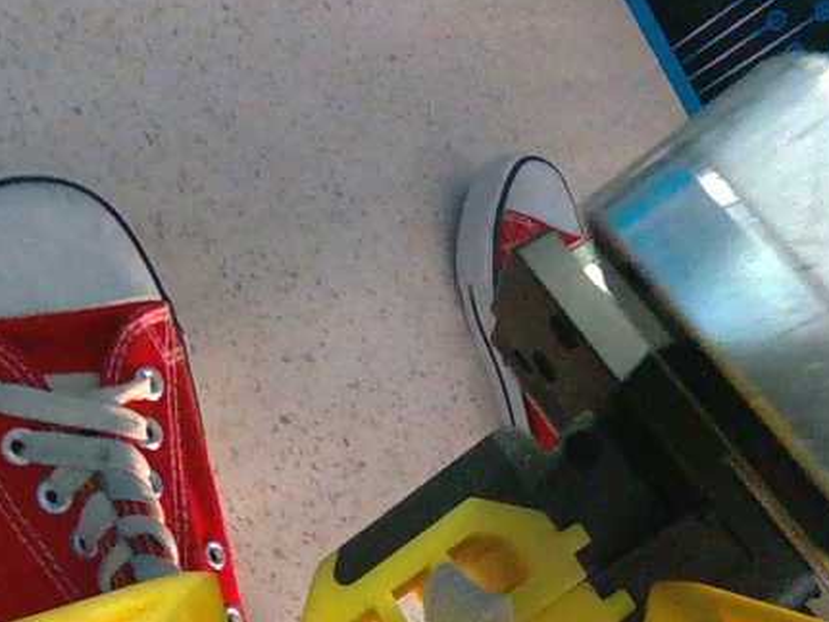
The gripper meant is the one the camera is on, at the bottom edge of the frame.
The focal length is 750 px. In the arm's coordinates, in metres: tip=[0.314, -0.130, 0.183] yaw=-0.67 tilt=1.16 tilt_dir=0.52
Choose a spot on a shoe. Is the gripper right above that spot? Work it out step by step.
Shoe: pixel (35, 476)
Going straight down, the gripper lands at: (433, 621)
Gap right in the image ~ -0.024 m
Gap up in the image ~ 0.053 m
Image right, in the arm's axes = (cos(yaw), sin(yaw)) = (cos(-0.67), sin(-0.67)) = (0.784, -0.621)
Image up, in the arm's axes = (-sin(yaw), cos(yaw)) = (0.621, 0.784)
Move = gap right * image right + gap up * image up = -0.024 * (0.784, -0.621) + 0.053 * (0.621, 0.784) = (0.014, 0.056) m
New position = tip + move = (0.314, -0.130) + (0.014, 0.056) = (0.328, -0.074) m
Distance to move = sqrt(0.014**2 + 0.056**2) = 0.058 m
Lined up (within 0.02 m)? 0.058 >= 0.02, so no
